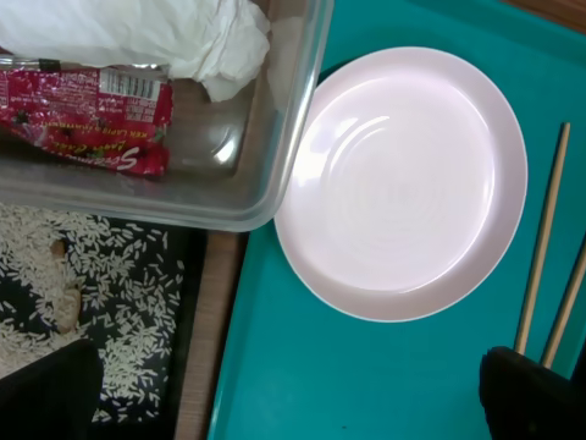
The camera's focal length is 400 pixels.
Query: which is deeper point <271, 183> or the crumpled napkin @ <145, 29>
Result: crumpled napkin @ <145, 29>
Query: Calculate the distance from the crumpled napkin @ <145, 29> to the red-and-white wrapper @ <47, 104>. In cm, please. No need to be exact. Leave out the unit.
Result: 7
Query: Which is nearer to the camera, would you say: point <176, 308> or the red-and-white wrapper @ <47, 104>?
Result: red-and-white wrapper @ <47, 104>
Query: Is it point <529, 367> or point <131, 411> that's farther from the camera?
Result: point <131, 411>
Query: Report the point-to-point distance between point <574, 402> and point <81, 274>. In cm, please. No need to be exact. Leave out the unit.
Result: 26
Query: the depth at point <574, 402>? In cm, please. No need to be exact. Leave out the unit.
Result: 7
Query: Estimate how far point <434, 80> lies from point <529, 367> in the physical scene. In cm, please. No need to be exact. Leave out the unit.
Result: 23
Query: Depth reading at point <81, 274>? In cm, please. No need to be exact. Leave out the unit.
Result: 25
